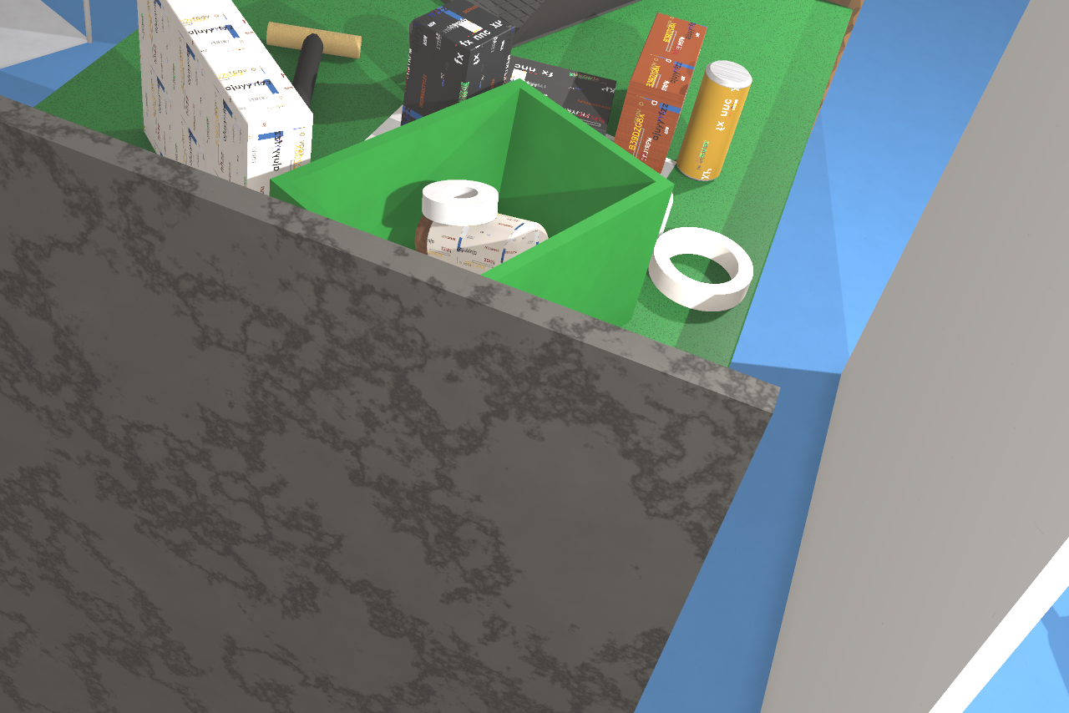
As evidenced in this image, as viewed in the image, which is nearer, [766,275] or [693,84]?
[693,84]

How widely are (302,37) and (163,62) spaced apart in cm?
30.8

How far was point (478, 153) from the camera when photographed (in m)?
1.189

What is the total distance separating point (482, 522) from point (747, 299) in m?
0.638

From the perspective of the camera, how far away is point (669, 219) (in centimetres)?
135.4

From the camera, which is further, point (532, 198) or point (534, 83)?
point (534, 83)

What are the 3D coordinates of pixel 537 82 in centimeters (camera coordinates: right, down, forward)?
(0.3, -32.7, 144.6)

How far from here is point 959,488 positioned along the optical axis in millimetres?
1099

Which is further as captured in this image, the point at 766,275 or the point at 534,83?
the point at 766,275

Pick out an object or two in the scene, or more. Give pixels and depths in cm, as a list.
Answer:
- can (713, 120): 135.5 cm
- box (659, 89): 134.2 cm

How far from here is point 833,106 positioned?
9.730ft

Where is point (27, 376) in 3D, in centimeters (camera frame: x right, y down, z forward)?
(-32.6, 1.3, 78.0)

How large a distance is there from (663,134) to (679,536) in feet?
2.607

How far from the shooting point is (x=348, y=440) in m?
0.711

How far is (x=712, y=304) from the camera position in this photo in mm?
1247

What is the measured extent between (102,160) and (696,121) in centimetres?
85.7

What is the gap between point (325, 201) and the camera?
1.057 meters

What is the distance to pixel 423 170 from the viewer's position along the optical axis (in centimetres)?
113.7
